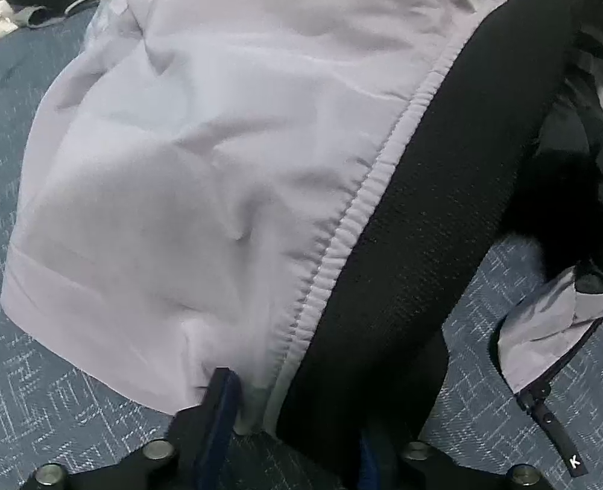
### Report the depth value at the surface at <71, 290>.
Options: 0.121 metres | 0.192 metres
0.121 metres

### Give me the depth of the surface at <32, 324>.
Options: 0.127 metres | 0.221 metres
0.127 metres

### Quick one: depth of the surface at <78, 407>?
Options: 0.288 metres | 0.136 metres
0.136 metres

### Depth estimate for the surface at <61, 113>, please.
Options: 0.048 metres | 0.085 metres | 0.148 metres
0.148 metres

### Straight-line distance, the surface at <292, 143> to the surface at <71, 290>?
Options: 0.066 metres | 0.099 metres
0.099 metres

### What is the depth value of the surface at <566, 447>?
Options: 0.437 metres | 0.240 metres | 0.132 metres
0.132 metres

### How far back from the surface at <292, 143> is the surface at <295, 469> along the optical axis?
Options: 0.027 metres | 0.286 metres | 0.060 metres | 0.131 metres
0.027 metres

### Using depth, how far is the surface at <566, 447> from the surface at <295, 469>?
Options: 0.031 metres | 0.141 metres | 0.067 metres
0.141 metres

